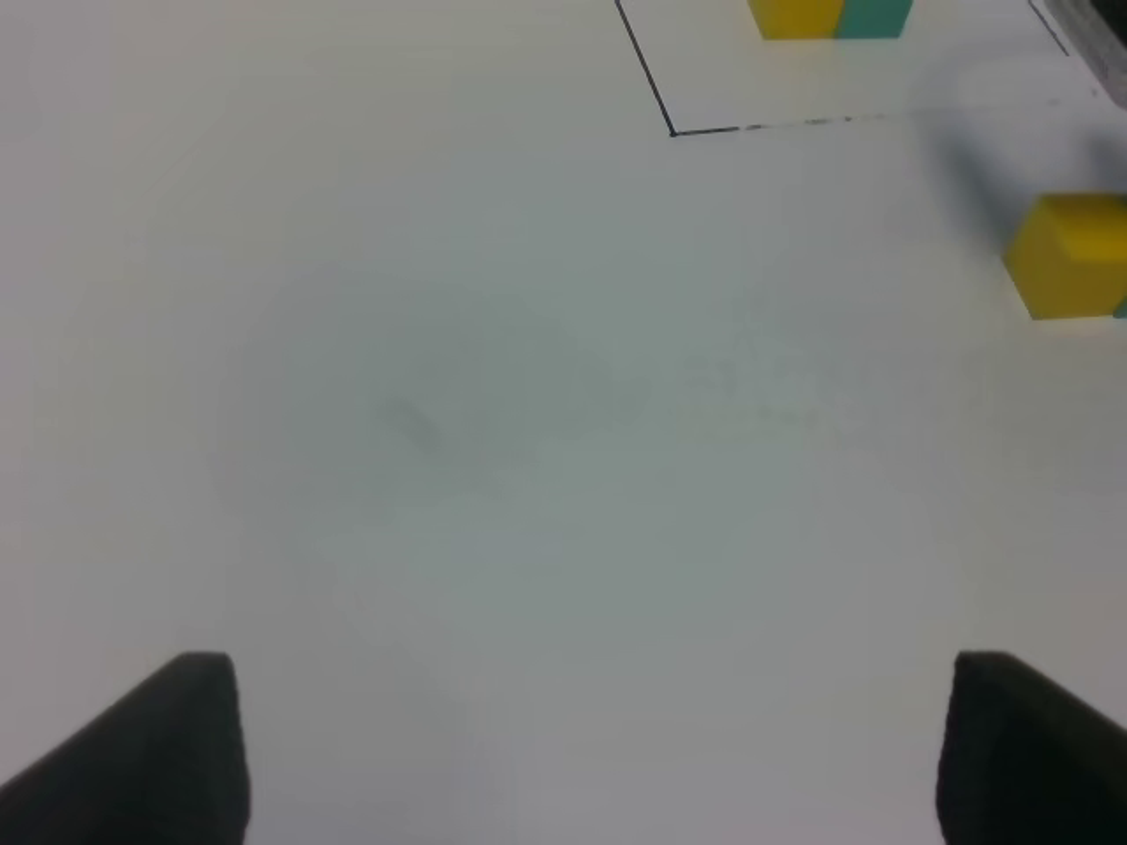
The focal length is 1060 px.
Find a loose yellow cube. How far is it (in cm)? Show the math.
Position in the image: (1071, 256)
Edges: (1065, 194), (1065, 317)
Size in the image = 317 - 194 = 123 px
Real size ≈ 5.2 cm
Depth = focal length · real size / size in the image = 1060 · 5.2 / 123 = 44.8 cm
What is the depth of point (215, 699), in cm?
10.5
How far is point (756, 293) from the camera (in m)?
0.46
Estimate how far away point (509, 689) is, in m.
0.35
